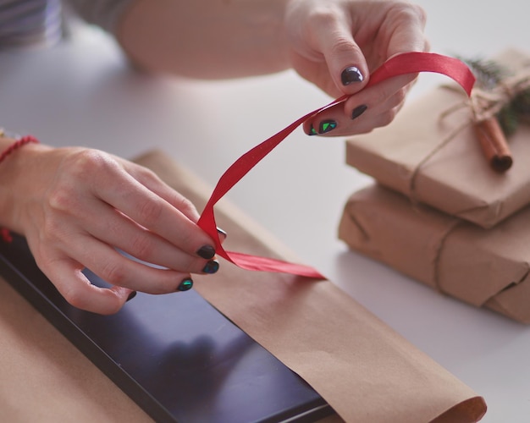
The red satin ribbon at pixel [274, 140] sits 84 centimetres from the camera.
The pine sprig sits 107 centimetres from the camera.
The spot at pixel [449, 197] sits 94 centimetres from the camera.
